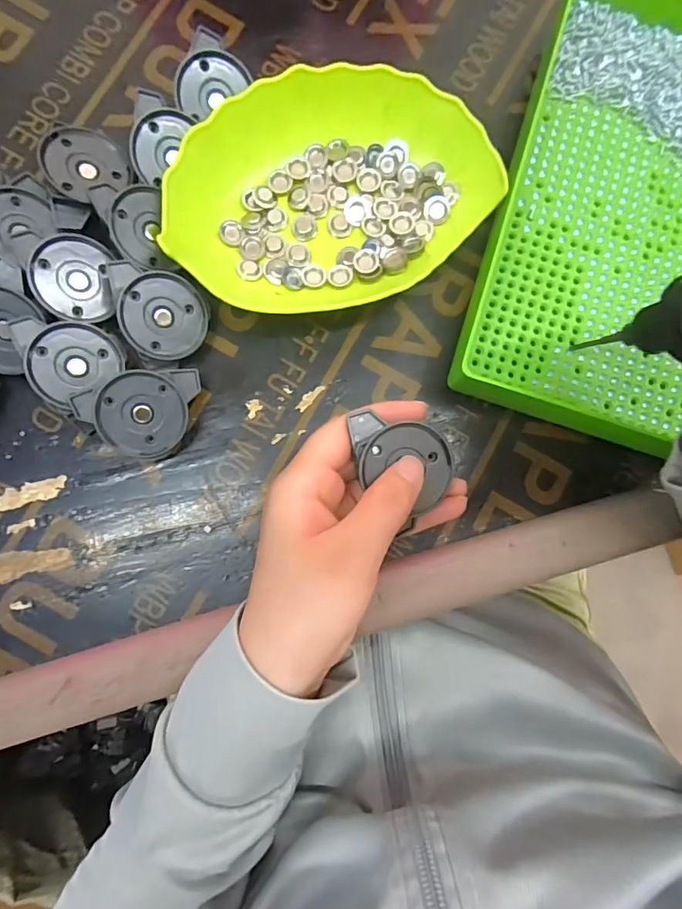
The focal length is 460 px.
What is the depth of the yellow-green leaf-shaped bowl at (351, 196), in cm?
24.6
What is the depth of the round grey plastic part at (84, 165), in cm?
23.9
